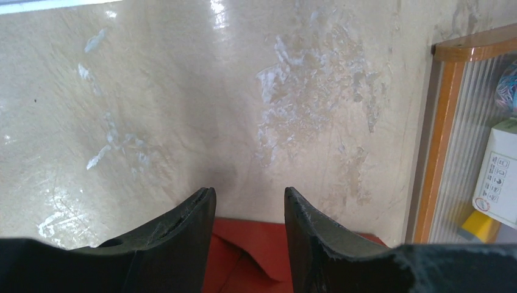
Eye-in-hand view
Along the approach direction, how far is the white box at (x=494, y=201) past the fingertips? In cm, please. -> 7.5 centimetres.
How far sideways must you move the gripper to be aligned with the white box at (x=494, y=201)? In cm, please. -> Right by 27.8 centimetres.
